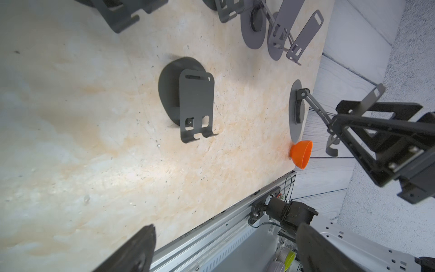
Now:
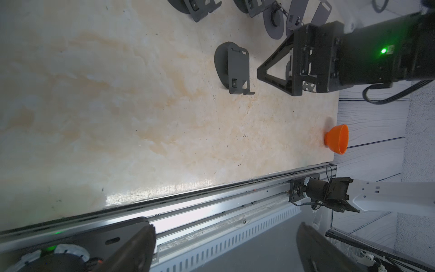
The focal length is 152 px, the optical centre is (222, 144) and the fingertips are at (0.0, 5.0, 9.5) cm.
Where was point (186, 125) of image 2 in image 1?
[107, 194]
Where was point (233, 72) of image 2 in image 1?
[189, 109]
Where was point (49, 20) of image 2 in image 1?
out of view
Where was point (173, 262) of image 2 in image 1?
out of view
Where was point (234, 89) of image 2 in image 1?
[188, 132]
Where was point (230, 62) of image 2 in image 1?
[184, 95]
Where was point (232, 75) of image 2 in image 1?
[186, 112]
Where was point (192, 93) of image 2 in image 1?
[117, 146]
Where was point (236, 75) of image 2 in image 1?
[192, 112]
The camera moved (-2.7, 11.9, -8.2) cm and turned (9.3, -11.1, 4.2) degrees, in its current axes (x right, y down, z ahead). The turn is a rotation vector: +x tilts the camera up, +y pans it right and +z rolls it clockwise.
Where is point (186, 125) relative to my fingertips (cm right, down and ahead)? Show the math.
Same point in image 1: (107, 194)
Lens distortion: small
Corrected for the turn = (107, 194) rotated by (-9.3, 11.1, -4.2) degrees = (146, 222)
Parallax in y = 222 − 125 = 97 px
Pixels from centre = 222 − 144 = 78 px
Depth = (focal length × move down − pixels from centre × move ahead) / parallax = (152 × 11.9 − 78 × (-8.2)) / 97 = (1808.8 − (-639.6)) / 97 = 2448.4 / 97 = 25.2 cm
Right of the camera ≈ -6.0 cm
Down from the camera ≈ -2.9 cm
From the fingertips = (right, down, depth) − fingertips = (-6.0, -2.9, 25.2) − (0.0, 5.0, 9.5) = (-6.0, -7.9, 15.7) cm
Is that point where the fingertips would close? no
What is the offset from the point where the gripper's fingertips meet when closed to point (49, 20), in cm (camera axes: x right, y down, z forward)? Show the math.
Same point in image 1: out of view, so can't triangulate
Estimated depth ≈ 15.8 cm
Right of the camera ≈ -18.0 cm
Down from the camera ≈ -12.0 cm
From the fingertips = (right, down, depth) − fingertips = (-18.0, -12.0, 15.8) − (0.0, 5.0, 9.5) = (-18.0, -17.0, 6.3) cm
Is that point where the fingertips would close? no
